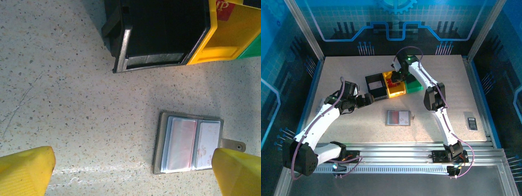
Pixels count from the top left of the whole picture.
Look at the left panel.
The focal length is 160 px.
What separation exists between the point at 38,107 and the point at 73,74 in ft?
0.194

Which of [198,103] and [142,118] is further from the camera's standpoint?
[198,103]

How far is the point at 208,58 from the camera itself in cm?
25.9

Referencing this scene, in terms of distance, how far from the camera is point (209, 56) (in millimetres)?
258

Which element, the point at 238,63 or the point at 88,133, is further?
the point at 238,63

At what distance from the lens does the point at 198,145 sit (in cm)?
29.2

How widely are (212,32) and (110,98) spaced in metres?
0.164

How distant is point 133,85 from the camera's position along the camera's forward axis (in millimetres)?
244

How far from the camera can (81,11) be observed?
20.8 cm

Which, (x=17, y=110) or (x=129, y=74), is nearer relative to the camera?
(x=17, y=110)

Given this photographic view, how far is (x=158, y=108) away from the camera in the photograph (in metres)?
0.265

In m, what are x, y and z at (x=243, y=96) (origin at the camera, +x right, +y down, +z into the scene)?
(0.259, -0.003, 0.361)

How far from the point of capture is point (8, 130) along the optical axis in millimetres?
181

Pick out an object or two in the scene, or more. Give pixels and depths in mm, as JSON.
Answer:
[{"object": "pinkish card", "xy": [179, 145], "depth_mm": 272}, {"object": "whitish card", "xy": [207, 142], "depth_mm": 302}]

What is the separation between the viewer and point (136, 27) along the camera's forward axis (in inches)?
9.19

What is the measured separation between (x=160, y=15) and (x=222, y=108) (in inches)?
8.90

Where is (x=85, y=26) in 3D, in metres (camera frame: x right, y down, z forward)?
(-0.060, -0.095, 0.211)

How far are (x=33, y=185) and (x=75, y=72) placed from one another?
15.5 centimetres
